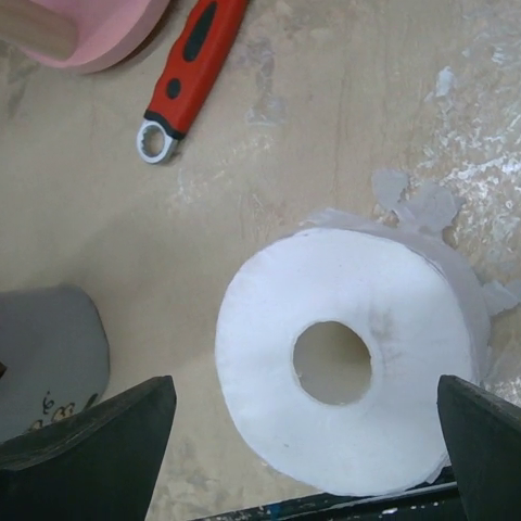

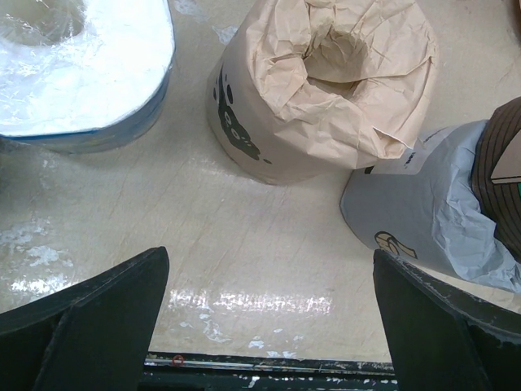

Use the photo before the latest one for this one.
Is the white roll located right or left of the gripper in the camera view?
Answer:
right
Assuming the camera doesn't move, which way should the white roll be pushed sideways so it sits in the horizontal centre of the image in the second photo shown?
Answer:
right
